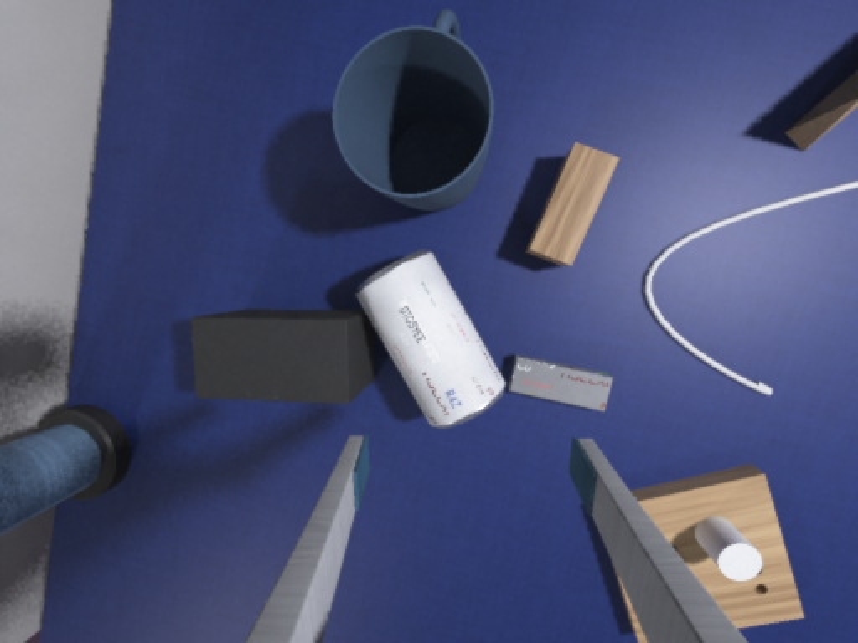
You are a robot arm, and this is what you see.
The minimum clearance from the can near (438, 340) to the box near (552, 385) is 9 millimeters.
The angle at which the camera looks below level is 80 degrees.
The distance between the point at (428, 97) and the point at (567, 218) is 131 millimeters.
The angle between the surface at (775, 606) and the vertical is 90 degrees.
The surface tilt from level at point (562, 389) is 0 degrees.
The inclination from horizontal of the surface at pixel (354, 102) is 88 degrees.
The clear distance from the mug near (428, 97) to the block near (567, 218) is 53 millimeters.
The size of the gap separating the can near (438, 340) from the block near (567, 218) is 63 millimeters.
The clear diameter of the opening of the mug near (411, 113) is 85 millimeters.
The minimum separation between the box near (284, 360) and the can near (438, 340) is 4 millimeters.
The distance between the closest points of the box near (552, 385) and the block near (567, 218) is 77 millimeters.
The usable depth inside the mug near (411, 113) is 107 millimeters.
